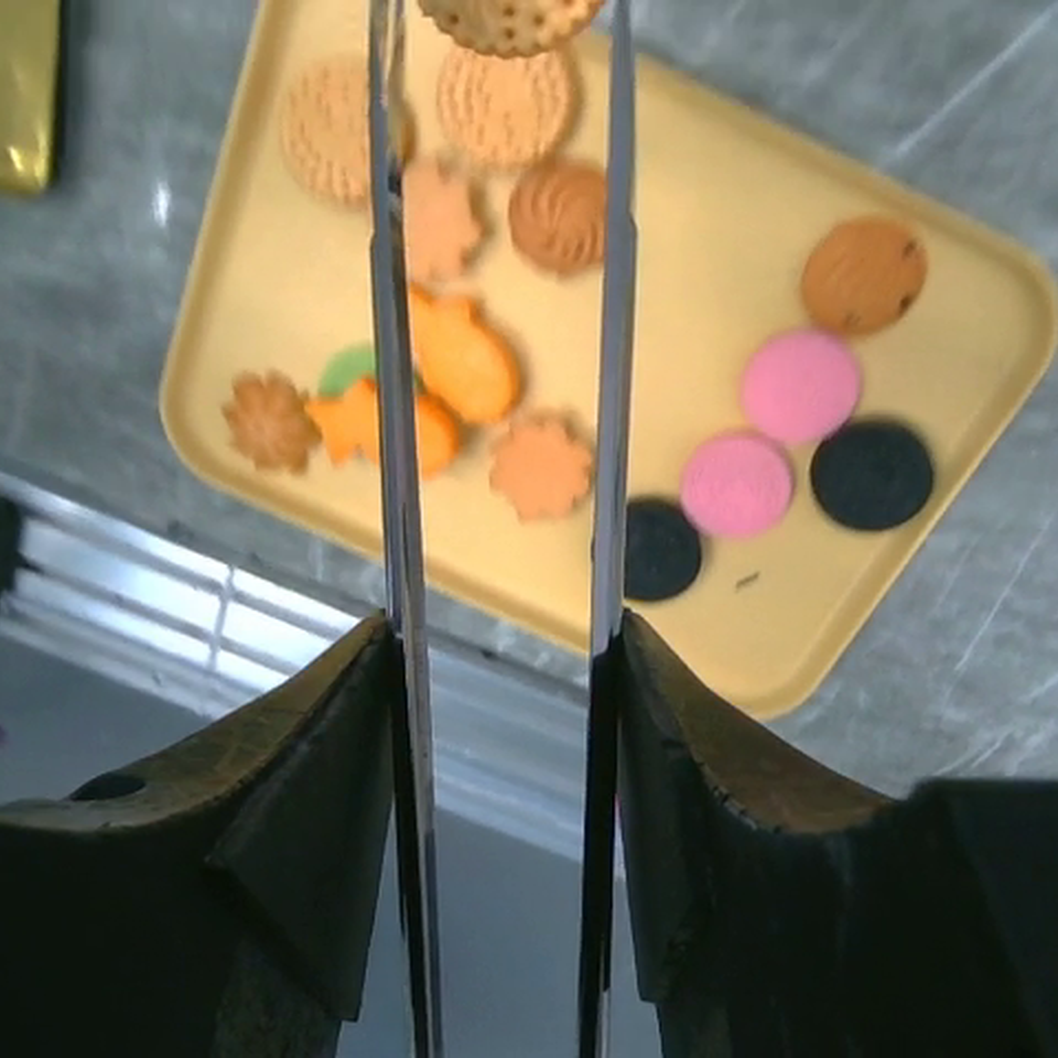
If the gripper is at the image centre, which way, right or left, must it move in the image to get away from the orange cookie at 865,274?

left

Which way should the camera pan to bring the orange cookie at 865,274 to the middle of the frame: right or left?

right

